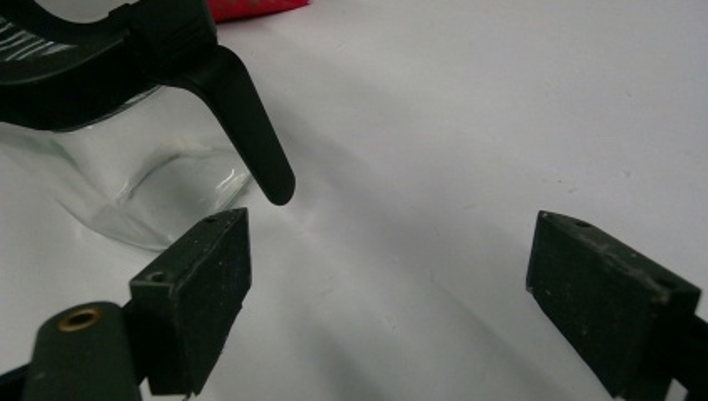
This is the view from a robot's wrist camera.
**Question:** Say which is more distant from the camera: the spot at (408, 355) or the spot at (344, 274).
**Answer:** the spot at (344, 274)

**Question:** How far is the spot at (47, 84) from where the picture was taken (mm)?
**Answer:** 94 mm

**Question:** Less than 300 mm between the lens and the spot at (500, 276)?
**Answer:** yes

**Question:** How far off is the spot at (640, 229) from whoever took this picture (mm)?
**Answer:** 134 mm

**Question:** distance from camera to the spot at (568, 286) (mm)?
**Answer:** 81 mm

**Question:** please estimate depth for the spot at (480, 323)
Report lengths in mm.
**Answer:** 120 mm

